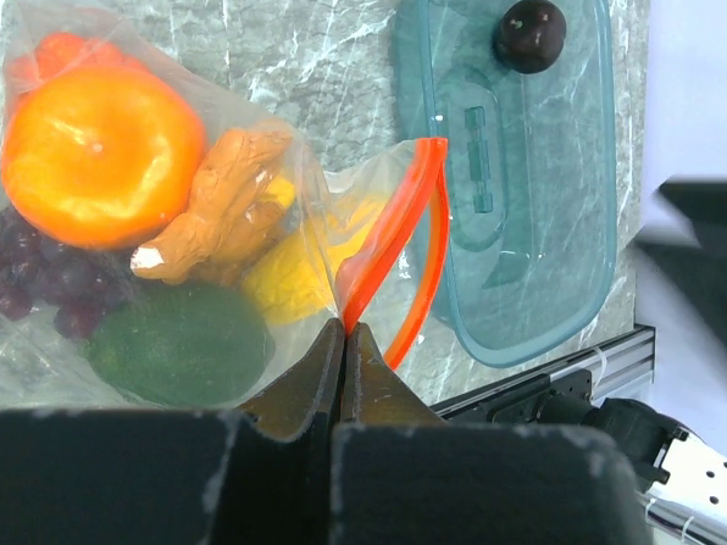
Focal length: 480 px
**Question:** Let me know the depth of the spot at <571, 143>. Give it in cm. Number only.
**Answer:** 57.2

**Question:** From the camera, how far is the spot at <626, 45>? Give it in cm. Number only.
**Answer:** 61.9

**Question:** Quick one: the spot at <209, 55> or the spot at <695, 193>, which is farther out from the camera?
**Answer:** spot at <209, 55>

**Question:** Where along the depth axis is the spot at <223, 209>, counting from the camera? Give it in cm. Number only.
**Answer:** 22.0

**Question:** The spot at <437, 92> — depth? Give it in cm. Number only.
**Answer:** 44.4

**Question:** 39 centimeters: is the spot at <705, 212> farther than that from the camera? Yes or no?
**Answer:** No

